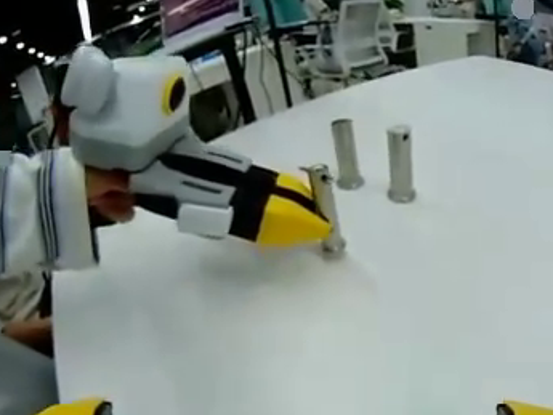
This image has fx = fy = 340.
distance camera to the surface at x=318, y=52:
2.4m
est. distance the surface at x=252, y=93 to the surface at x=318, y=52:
0.8m
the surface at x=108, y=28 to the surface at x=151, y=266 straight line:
5.6m
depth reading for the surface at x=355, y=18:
2.1m
